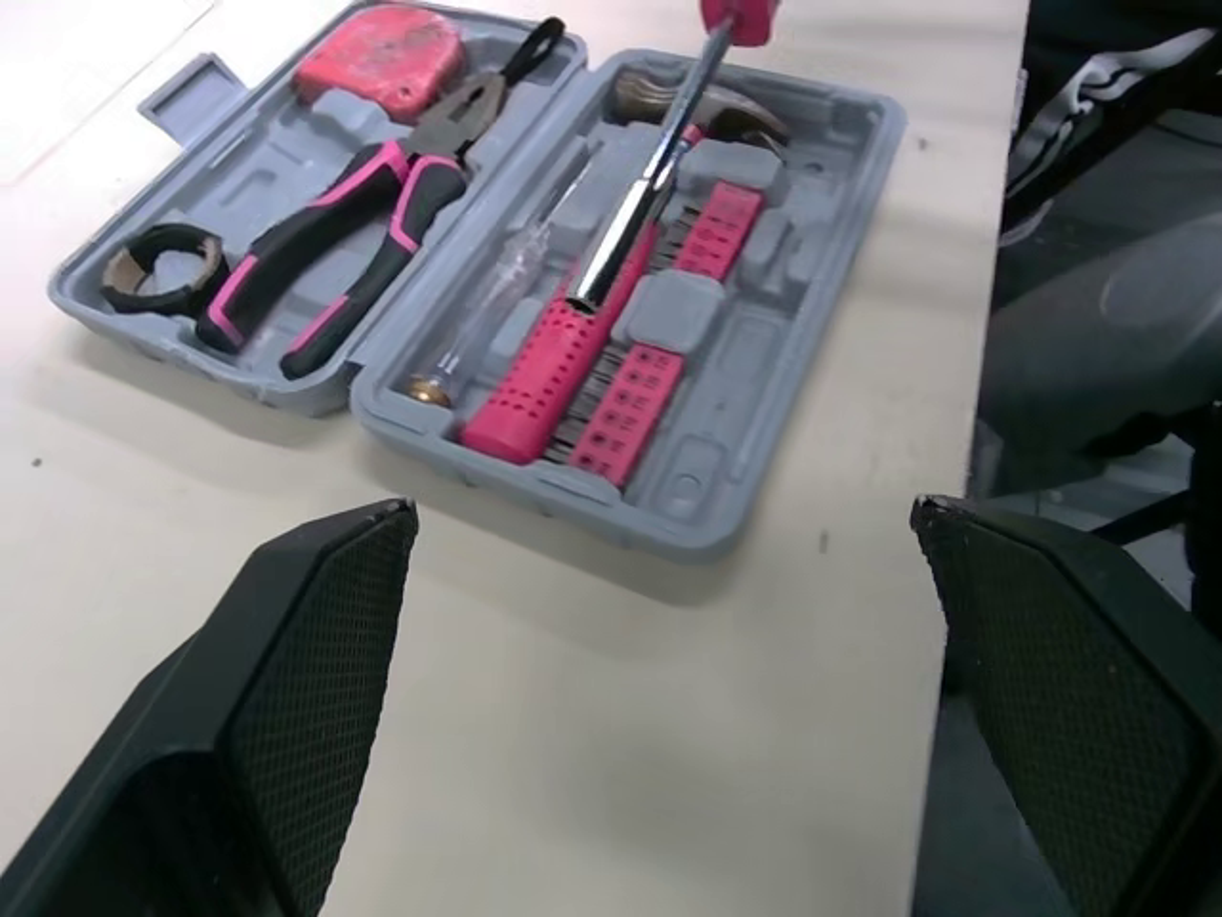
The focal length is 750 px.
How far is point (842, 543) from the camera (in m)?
0.20
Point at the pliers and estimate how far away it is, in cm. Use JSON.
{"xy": [422, 170], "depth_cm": 26.6}
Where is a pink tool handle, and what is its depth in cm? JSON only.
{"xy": [516, 421], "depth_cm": 20.4}
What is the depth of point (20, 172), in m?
0.33
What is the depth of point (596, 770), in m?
0.17
